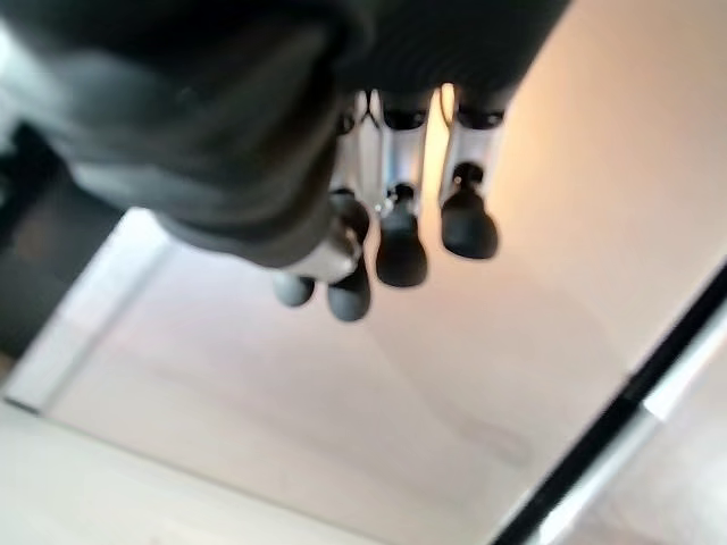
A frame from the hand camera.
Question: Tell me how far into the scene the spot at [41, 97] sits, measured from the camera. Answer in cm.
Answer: 4cm

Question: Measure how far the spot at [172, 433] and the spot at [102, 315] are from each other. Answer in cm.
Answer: 8cm

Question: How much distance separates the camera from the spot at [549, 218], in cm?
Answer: 21cm

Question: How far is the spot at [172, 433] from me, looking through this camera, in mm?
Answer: 226mm

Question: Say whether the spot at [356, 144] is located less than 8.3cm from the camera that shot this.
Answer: no

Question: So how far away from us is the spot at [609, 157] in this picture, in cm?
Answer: 20cm

